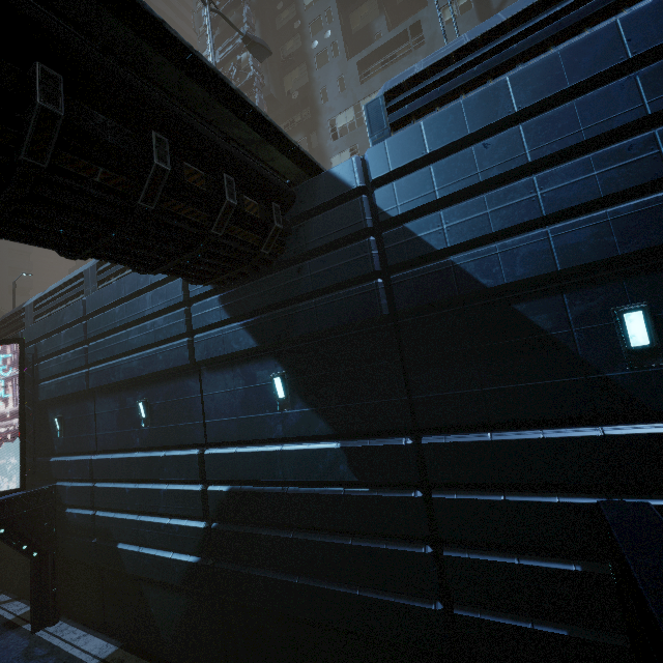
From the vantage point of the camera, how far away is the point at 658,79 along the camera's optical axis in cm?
471

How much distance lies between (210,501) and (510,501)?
23.5 feet

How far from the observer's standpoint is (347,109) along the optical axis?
79.4 ft

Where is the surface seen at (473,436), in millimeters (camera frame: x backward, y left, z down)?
(-5699, -2449, 1808)

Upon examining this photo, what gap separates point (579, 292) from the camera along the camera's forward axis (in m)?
5.20

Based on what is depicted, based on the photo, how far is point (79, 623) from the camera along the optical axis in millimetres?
12164

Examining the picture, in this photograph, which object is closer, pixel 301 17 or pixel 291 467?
pixel 291 467

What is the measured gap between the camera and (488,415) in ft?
18.9

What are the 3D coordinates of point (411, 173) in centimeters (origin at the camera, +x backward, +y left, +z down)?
(-651, -158, -310)

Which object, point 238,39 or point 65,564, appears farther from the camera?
point 238,39

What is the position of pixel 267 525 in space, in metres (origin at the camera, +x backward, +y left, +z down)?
(-8.02, 1.54, 4.70)

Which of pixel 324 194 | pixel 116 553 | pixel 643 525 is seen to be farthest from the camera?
pixel 116 553

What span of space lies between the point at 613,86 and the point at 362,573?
366 inches

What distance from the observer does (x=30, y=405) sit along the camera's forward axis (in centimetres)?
1498

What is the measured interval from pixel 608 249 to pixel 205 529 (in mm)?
10622

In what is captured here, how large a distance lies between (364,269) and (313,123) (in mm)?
23897

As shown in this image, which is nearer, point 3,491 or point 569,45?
point 569,45

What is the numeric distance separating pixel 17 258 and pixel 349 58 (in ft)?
192

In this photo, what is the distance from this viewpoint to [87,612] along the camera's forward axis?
11.9 metres

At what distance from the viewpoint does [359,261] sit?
6926 millimetres

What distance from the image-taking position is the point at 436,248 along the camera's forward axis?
6145 millimetres

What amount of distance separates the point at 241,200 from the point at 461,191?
4.13 meters

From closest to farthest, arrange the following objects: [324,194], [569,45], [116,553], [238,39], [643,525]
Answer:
[643,525]
[569,45]
[324,194]
[116,553]
[238,39]
